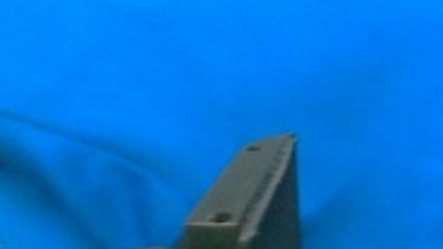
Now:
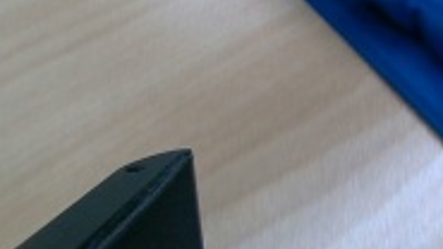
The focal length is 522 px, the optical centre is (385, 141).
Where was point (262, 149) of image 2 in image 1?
out of view
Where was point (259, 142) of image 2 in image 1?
out of view
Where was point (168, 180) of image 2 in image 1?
on the gripper
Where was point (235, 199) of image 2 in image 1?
out of view
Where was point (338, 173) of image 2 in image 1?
out of view
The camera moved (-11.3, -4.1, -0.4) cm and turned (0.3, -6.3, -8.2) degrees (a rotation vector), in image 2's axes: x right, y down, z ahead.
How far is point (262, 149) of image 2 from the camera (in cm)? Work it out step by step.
In image 1: out of view, so can't triangulate
Estimated depth ~ 16.2 cm
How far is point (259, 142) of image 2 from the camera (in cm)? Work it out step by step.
In image 1: out of view, so can't triangulate
Estimated depth ~ 16.3 cm
